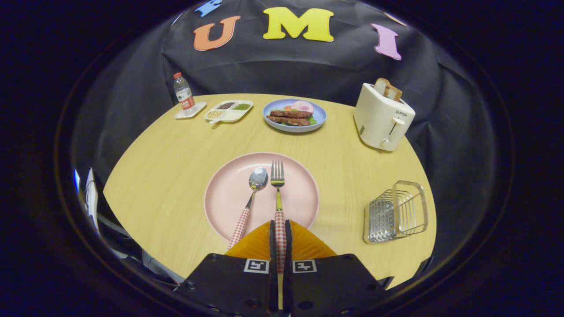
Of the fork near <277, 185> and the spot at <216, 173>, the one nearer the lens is the fork near <277, 185>.
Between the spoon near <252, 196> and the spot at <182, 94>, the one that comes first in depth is the spoon near <252, 196>.
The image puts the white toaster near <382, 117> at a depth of 278 millimetres.
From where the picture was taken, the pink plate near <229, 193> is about 245 millimetres away.
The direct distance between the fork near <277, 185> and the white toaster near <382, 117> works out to 312 millimetres.
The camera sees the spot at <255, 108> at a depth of 486 millimetres.
